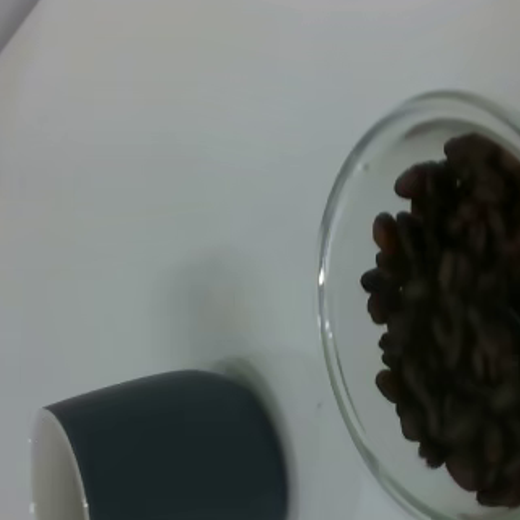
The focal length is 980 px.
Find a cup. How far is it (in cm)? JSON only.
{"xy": [159, 472], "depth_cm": 38.4}
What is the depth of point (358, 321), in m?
0.245
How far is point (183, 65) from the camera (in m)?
0.456
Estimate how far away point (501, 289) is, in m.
0.203
